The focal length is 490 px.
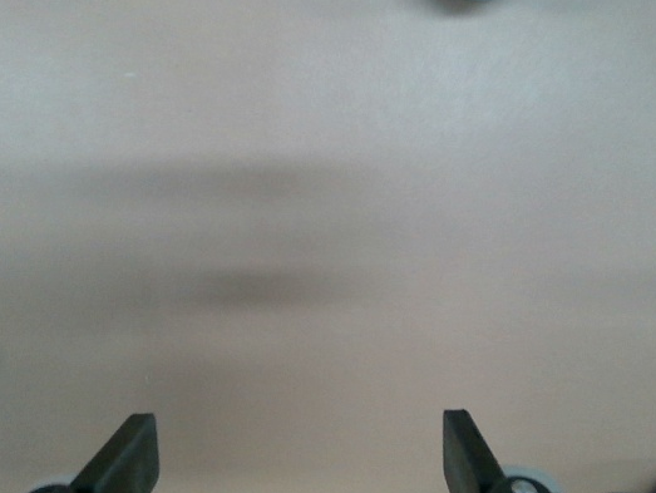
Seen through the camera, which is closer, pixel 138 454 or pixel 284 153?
pixel 138 454

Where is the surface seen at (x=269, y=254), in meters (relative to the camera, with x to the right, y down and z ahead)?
(-0.052, 0.007, 0.431)

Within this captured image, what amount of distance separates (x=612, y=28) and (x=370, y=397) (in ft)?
1.210

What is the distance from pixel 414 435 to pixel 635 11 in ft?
1.323

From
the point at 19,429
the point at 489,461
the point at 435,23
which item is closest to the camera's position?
the point at 489,461

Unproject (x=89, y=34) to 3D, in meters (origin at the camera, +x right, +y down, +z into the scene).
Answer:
(-0.194, -0.173, 0.392)

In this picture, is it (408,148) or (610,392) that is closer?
(408,148)

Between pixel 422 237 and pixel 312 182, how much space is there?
10.5cm

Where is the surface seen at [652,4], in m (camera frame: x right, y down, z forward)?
(0.246, -0.184, 0.359)

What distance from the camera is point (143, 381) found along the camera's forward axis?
46.7 centimetres

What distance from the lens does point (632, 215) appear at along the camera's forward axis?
40.0 centimetres

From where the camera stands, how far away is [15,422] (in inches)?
19.11

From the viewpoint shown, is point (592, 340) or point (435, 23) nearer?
point (435, 23)

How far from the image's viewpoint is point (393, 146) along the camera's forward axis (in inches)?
15.74

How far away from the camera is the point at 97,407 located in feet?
1.564

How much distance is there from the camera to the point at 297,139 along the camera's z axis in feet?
1.321

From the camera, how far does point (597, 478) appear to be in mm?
460

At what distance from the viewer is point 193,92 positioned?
397 millimetres

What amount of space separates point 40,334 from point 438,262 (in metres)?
0.377

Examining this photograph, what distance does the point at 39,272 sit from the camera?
1.465ft

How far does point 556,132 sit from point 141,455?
0.376 m

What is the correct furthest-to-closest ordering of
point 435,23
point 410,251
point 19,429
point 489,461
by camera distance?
point 19,429 > point 410,251 > point 435,23 > point 489,461

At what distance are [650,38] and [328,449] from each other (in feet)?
1.472
